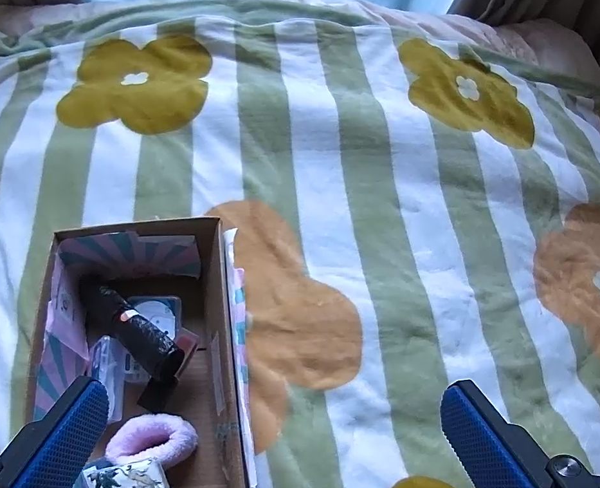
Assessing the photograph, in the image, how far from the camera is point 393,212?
0.511 metres

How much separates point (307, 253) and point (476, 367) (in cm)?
24.3

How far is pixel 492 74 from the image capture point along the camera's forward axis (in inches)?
26.21

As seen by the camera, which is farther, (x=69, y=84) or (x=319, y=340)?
(x=69, y=84)

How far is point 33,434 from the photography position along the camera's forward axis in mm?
68

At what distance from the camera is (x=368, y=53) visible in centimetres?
64.8

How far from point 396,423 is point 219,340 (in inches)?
8.09

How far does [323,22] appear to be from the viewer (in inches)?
25.47

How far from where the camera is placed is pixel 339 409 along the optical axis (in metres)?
0.375

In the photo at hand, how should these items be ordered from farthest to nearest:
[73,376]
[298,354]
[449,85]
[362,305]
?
[449,85] → [362,305] → [298,354] → [73,376]

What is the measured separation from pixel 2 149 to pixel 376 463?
2.085ft

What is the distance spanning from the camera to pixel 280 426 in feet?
1.156

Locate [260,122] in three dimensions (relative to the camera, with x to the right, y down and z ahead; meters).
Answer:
(-0.053, -0.169, 0.530)

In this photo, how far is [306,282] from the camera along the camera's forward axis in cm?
44.4

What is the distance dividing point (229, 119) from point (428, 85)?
1.127 feet

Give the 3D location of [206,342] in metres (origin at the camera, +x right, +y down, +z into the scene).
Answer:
(-0.093, 0.098, 0.381)

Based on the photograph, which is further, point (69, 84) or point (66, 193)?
point (69, 84)

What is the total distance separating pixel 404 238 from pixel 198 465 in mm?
357

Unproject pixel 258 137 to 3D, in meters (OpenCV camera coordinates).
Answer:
(-0.055, -0.146, 0.526)

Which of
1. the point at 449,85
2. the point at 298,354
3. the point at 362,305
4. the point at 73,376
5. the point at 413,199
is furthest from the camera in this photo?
the point at 449,85

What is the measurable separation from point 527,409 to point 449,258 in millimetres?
217

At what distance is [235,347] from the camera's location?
0.951ft

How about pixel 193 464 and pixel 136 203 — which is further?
pixel 136 203
